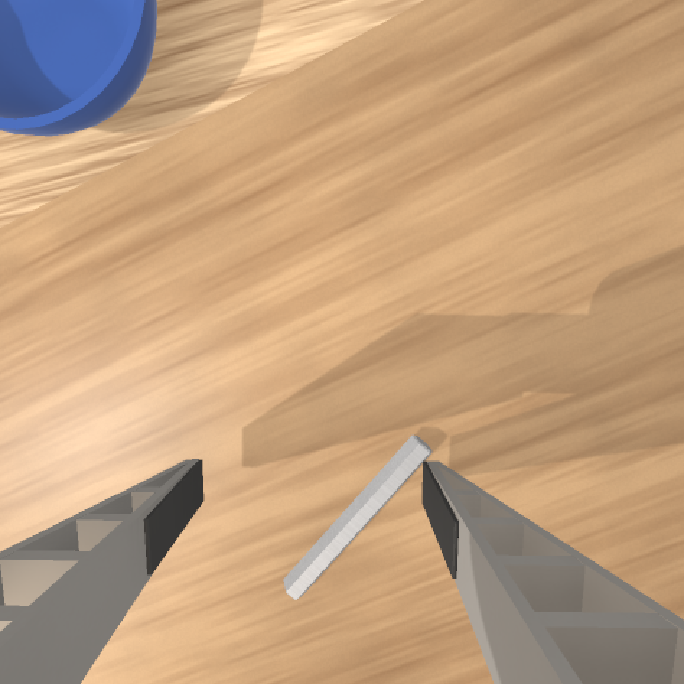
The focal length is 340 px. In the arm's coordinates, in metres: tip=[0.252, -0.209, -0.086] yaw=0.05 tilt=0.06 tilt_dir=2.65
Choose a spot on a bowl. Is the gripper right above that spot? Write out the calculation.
Bowl: pixel (42, 29)
Going straight down, the gripper lands at: (317, 463)
Gap right in the image ≈ -0.096 m
Gap up in the image ≈ 0.156 m
Image right, in the arm's axes = (cos(yaw), sin(yaw)) = (cos(0.05), sin(0.05)) = (0.999, 0.050)
Image up, in the arm's axes = (-sin(yaw), cos(yaw)) = (-0.050, 0.999)
Move = gap right * image right + gap up * image up = -0.096 * (0.999, 0.050) + 0.156 * (-0.050, 0.999) = (-0.104, 0.151) m
Target = tip + move = (0.252, -0.209) + (-0.104, 0.151) = (0.148, -0.058) m
Distance to move = sqrt((-0.104)^2 + 0.151^2) = 0.183 m
Lined up (within 0.02 m)? 0.183 >= 0.02, so no
